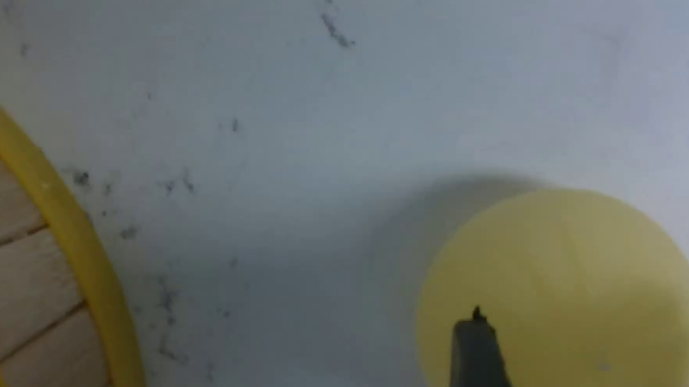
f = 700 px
est. distance the spot at (217,158) to the spot at (204,342) (cm): 4.3
the spot at (396,48) distance from viewpoint (cm): 15.2
range delta the spot at (688,231) minus the spot at (473,354) (cm): 5.3
estimated 3D distance, the spot at (473,354) to the spot at (396,48) (cm): 7.5
range to the spot at (82,193) (cm): 16.0
camera range to the spot at (204,342) (cm): 16.3
